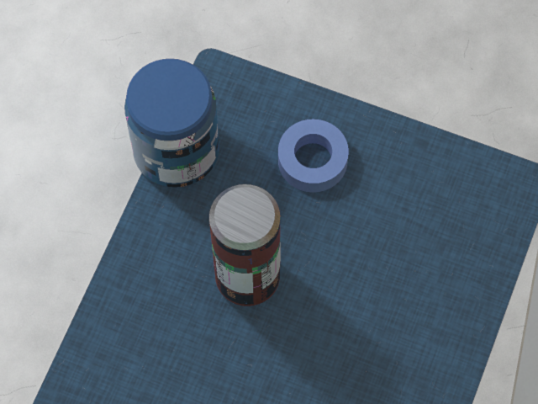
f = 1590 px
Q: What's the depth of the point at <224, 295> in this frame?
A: I'd estimate 4.2 ft.
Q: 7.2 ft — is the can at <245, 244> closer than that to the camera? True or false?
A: True.
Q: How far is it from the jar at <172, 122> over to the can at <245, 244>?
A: About 0.4 ft.
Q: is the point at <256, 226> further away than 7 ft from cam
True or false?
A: False.
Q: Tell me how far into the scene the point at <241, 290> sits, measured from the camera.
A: About 4.1 ft.
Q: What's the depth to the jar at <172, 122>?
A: Estimated at 4.1 ft.
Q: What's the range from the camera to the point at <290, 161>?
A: Approximately 4.4 ft.
